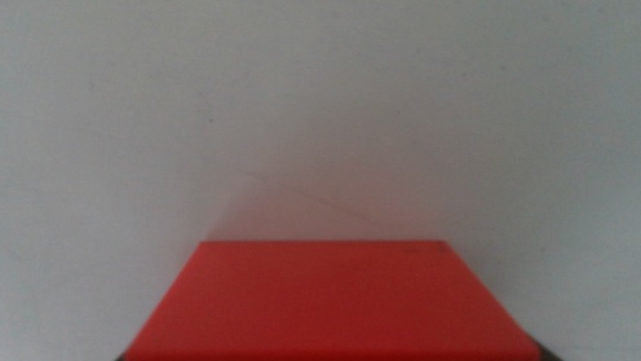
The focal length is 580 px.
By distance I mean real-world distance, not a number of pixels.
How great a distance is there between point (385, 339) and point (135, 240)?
0.198 feet

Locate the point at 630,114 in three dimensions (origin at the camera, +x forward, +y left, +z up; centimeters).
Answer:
(12.1, -6.3, 1.3)

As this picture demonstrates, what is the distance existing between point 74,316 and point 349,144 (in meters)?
0.069

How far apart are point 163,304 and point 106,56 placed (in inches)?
1.95

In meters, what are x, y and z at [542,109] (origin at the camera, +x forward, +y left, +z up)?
(0.121, -0.045, 0.014)

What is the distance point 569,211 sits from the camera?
12.6cm

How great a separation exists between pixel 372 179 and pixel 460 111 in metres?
0.022

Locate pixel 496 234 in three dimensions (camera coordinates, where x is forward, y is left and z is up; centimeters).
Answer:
(12.6, -3.8, -1.2)

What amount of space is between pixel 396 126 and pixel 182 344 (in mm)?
61

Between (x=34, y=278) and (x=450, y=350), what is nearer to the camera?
(x=450, y=350)

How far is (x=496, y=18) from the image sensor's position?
0.381 ft

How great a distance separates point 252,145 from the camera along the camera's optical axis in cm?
11.5

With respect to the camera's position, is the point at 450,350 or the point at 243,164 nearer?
the point at 450,350

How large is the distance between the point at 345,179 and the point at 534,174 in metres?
0.040

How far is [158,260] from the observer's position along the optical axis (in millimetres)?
121

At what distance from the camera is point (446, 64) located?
0.386 ft

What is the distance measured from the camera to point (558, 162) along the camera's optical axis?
0.123 meters

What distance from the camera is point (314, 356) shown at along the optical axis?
0.265 feet

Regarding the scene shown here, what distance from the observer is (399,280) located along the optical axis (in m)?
0.108

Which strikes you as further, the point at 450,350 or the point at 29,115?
the point at 29,115

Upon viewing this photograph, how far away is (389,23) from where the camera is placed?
0.115m
